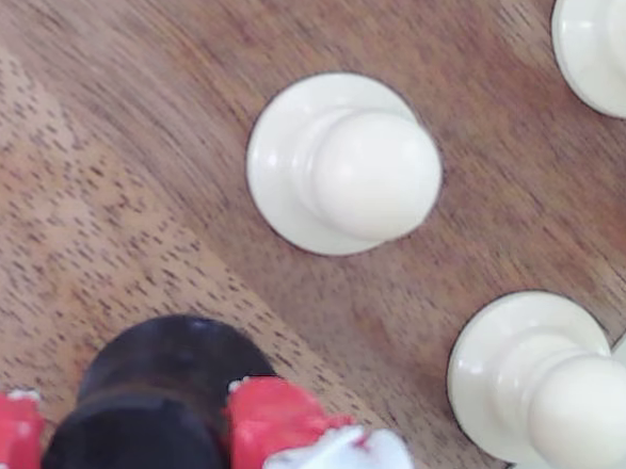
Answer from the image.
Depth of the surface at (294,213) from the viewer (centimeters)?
about 13.4 centimeters
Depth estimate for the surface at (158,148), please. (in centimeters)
about 13.5 centimeters
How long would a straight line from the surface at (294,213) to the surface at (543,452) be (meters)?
about 0.036 meters
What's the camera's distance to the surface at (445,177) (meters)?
about 0.139 meters
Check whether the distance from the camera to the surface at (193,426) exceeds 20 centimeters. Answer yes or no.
no
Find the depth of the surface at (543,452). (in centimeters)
about 11.9 centimeters
